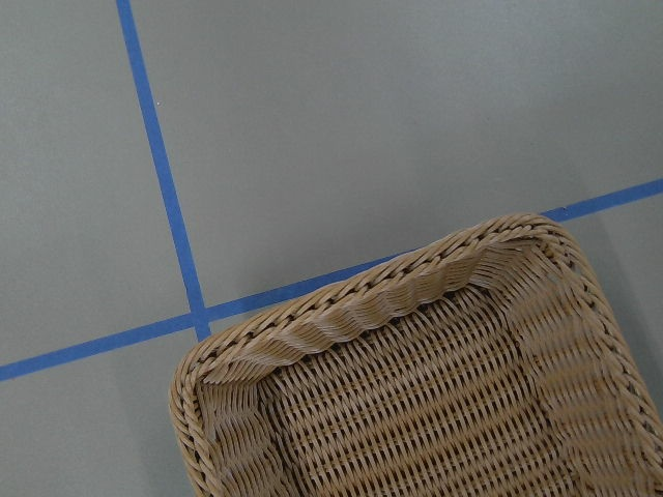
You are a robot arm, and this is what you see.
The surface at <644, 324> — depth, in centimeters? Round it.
33
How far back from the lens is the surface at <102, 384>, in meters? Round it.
0.33
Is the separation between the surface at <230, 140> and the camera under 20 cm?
No.
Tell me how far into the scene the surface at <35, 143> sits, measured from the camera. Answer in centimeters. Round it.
35
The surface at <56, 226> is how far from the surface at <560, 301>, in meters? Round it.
0.34
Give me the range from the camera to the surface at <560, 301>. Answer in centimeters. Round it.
28
